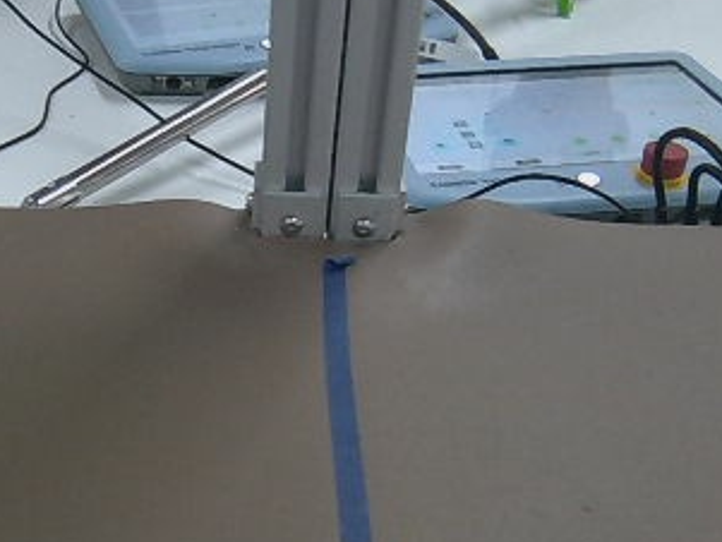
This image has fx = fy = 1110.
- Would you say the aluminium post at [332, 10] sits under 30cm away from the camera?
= No.
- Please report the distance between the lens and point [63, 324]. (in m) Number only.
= 0.440
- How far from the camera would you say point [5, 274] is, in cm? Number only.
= 46.7
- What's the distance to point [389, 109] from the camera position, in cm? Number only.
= 47.6
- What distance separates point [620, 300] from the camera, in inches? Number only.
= 19.1
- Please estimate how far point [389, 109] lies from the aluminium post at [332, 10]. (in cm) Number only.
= 4.9
